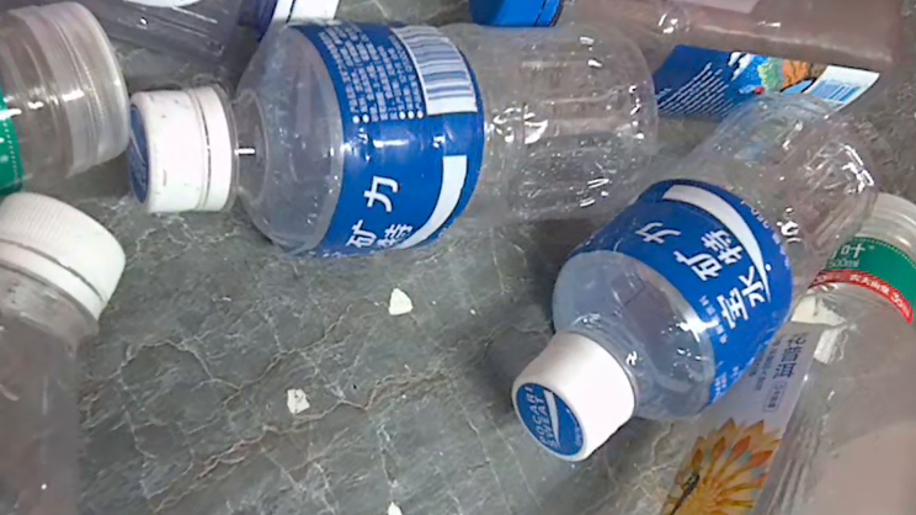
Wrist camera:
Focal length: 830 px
1. Does the white-capped bottle at <670, 295> appear to the left or to the right of the blue-labelled bottle at <382, 129> in the frame?
right
2. Would you say the white-capped bottle at <670, 295> is wider than 1 inch? (Y/N)
Y
3. Answer up or down. In the frame, which way is the blue-labelled bottle at <382, 129> from the white-capped bottle at <670, 295>?
up
